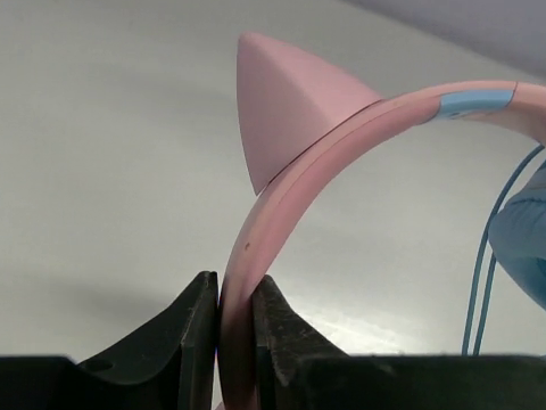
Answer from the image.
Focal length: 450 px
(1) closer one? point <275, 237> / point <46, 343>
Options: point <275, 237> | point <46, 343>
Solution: point <275, 237>
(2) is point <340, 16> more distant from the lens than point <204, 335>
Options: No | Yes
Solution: Yes
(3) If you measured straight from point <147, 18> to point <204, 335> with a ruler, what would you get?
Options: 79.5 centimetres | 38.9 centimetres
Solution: 38.9 centimetres
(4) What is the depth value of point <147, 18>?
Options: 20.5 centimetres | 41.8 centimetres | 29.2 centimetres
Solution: 41.8 centimetres
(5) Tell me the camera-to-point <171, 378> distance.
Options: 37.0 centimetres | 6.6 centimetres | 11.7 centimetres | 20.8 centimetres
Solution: 6.6 centimetres
